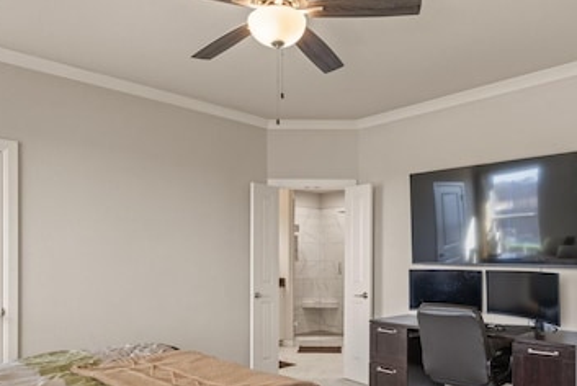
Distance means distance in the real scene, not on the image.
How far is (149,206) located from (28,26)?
5.04 feet

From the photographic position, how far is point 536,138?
3.77 m

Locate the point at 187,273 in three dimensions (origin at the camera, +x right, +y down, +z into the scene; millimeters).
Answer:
(-890, 734, 4407)

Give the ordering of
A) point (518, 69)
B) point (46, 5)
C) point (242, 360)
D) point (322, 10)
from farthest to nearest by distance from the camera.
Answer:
point (242, 360) > point (518, 69) > point (46, 5) > point (322, 10)

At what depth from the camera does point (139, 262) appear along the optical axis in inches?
163

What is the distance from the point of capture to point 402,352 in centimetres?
382

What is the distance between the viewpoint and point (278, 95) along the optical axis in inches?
174

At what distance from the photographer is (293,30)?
2143mm

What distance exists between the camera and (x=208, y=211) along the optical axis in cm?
463

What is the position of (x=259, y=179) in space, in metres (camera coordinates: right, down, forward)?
(-0.28, -0.12, 5.07)

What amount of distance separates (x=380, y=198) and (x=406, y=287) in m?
0.93

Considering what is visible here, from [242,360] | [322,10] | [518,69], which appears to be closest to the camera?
[322,10]

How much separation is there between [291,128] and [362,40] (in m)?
1.98

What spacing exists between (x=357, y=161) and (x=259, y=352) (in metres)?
2.19

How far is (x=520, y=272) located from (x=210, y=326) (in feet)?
8.95

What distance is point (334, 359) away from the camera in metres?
6.05

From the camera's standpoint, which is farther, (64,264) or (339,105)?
(339,105)

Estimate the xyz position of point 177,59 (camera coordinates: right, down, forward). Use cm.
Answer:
(-78, -93, 374)

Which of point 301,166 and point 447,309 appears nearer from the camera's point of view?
point 447,309

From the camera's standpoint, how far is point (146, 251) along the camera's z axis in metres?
4.19

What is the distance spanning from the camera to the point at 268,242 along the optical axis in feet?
16.4

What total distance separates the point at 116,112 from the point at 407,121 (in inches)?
101

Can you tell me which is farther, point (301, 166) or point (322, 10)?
point (301, 166)
